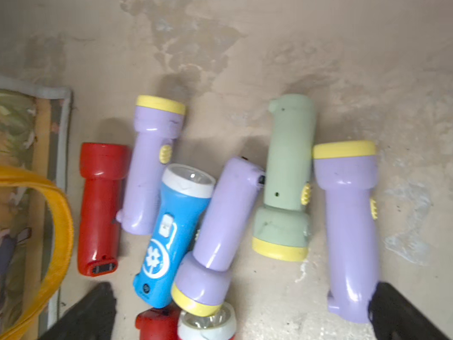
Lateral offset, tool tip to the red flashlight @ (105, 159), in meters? Left 0.134 m.
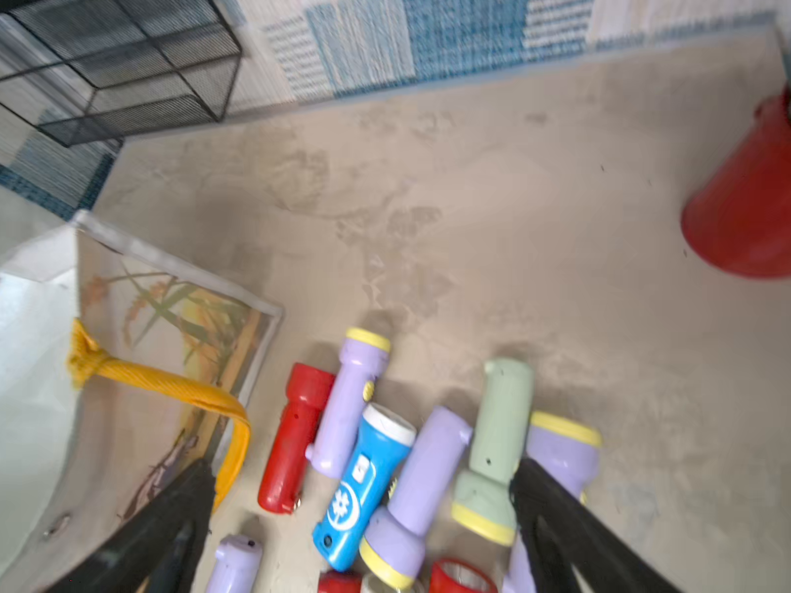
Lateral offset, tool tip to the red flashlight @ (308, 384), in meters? Left 0.054 m.
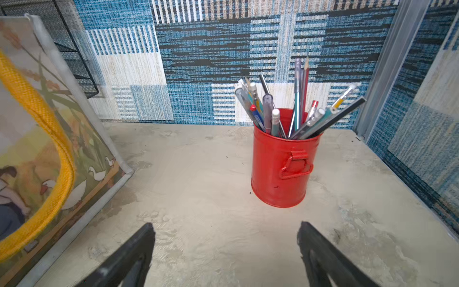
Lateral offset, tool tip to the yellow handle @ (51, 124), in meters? Left 0.175 m.
